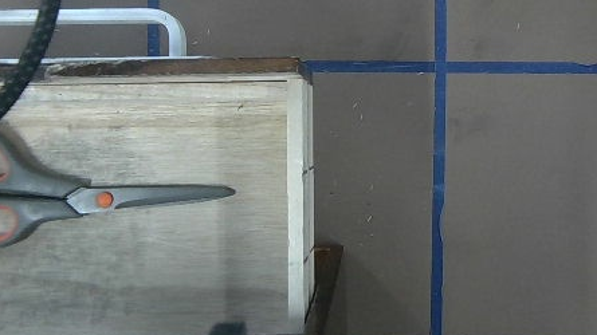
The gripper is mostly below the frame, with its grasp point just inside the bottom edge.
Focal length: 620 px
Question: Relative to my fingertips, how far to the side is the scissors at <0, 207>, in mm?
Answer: 267 millimetres to the left

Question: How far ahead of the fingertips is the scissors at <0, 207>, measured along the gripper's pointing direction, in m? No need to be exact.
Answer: 0.24 metres

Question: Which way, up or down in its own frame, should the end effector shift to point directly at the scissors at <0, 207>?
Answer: down

